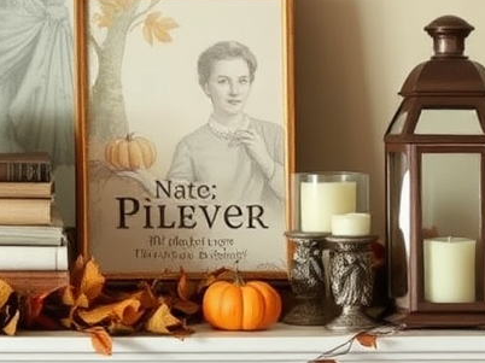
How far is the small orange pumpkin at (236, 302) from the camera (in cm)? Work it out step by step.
Edges: (201, 305), (281, 305)
Actual size ≈ 10.3 cm
Size in pixels = 281 - 201 = 80 px
Focal length ≈ 1600 px
Depth = focal length · actual size / size in pixels = 1600 · 10.3 / 80 = 206.0 cm
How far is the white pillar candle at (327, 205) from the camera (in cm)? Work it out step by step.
Edges: (297, 204), (358, 204)
Actual size ≈ 8.0 cm
Size in pixels = 358 - 297 = 61 px
Depth = focal length · actual size / size in pixels = 1600 · 8.0 / 61 = 209.8 cm
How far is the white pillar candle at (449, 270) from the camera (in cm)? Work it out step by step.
Edges: (450, 236), (450, 304)
Actual size ≈ 8.7 cm
Size in pixels = 304 - 236 = 68 px
Depth = focal length · actual size / size in pixels = 1600 · 8.7 / 68 = 204.7 cm
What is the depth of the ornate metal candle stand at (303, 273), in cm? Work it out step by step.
Edges: (308, 232), (305, 326)
Actual size ≈ 12.5 cm
Size in pixels = √((308 - 305)² + (326 - 232)²) = 94 px
Depth = focal length · actual size / size in pixels = 1600 · 12.5 / 94 = 212.8 cm
